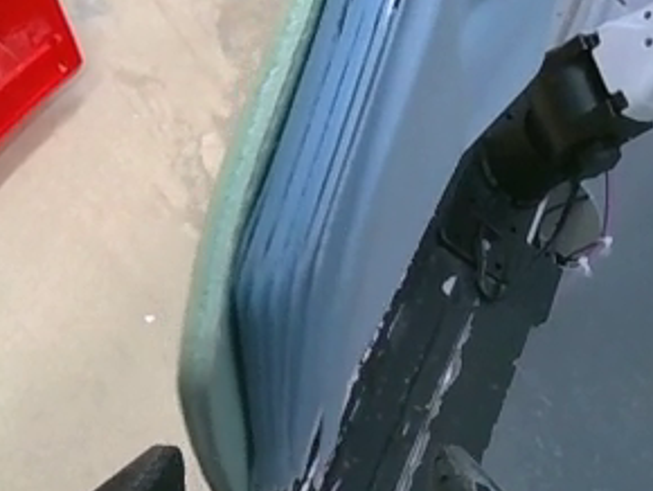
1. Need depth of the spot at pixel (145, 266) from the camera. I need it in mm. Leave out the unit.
562
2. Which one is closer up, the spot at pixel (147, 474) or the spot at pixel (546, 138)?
spot at pixel (147, 474)
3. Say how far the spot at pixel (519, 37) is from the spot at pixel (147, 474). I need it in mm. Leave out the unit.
127
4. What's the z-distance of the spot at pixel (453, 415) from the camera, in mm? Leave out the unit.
612
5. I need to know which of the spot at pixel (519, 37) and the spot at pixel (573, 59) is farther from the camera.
spot at pixel (573, 59)
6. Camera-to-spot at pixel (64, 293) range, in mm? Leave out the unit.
532
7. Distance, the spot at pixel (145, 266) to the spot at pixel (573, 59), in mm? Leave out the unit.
317
